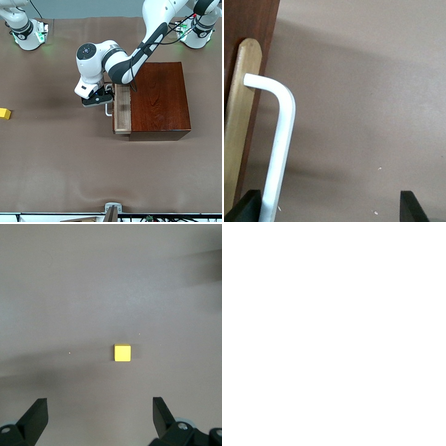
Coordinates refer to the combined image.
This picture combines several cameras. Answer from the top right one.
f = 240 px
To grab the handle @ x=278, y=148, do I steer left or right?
left

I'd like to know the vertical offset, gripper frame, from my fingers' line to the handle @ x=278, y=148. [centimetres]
up 4.5

